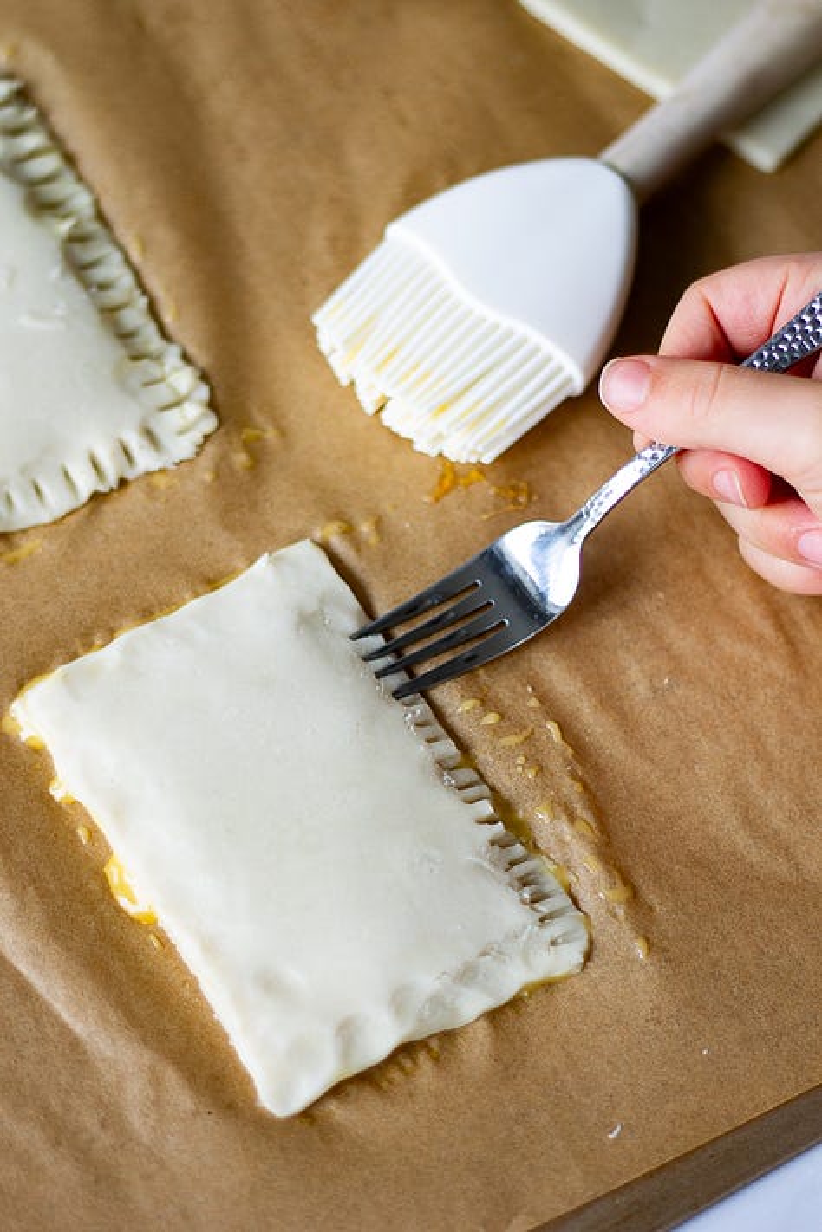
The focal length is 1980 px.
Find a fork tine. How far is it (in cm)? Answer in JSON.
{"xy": [432, 624], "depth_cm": 44.7}
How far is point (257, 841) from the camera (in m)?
0.418
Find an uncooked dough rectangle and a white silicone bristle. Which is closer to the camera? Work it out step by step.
Uncooked dough rectangle: pixel (299, 829), depth ≈ 42.0 cm
White silicone bristle: pixel (439, 357), depth ≈ 46.7 cm
Depths: 42.0 < 46.7
Answer: uncooked dough rectangle
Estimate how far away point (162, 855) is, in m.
0.416
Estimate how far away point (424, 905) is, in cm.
41.8
